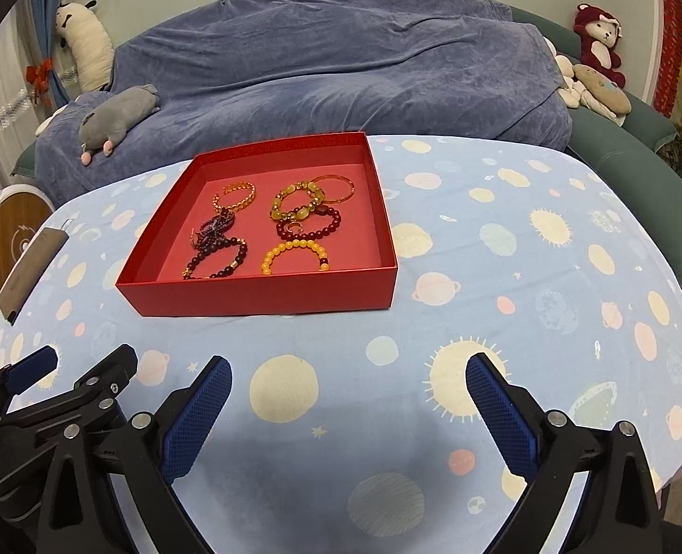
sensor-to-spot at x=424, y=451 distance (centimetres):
16.2
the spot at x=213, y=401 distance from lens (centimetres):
8.4
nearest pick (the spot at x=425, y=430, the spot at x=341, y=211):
spot at x=425, y=430
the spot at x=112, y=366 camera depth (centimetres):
10.9
